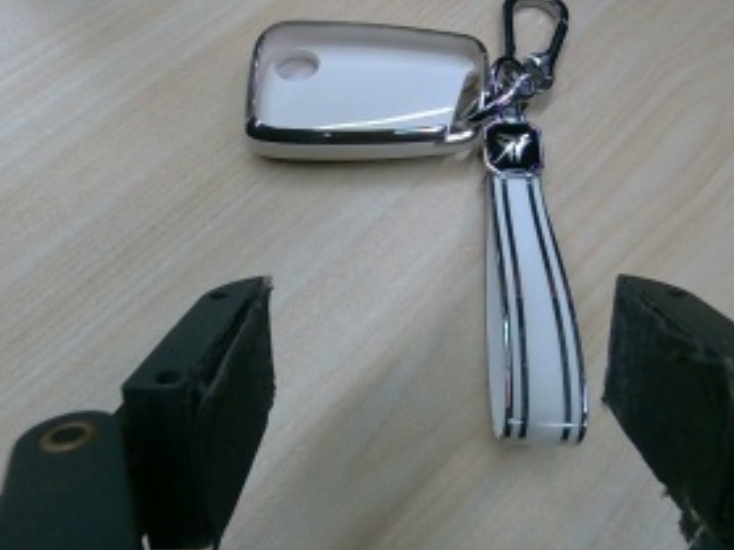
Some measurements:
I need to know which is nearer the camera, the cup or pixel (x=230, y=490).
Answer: no cup in this image
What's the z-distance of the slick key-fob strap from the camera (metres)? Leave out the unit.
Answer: 0.125
